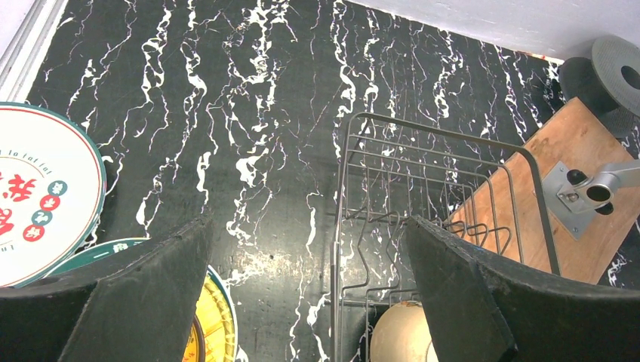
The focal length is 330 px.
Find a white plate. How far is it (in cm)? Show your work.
Pixel: (52, 199)
Opposite edges: (52, 112), (52, 268)
Size in the image = 268 - 112 = 156 px
True size ≈ 16.6 cm
Distance = focal length × true size / size in the image = 330 × 16.6 / 156 = 35.1 cm
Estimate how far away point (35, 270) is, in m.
0.31
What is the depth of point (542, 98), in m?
0.63
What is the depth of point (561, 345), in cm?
5.9
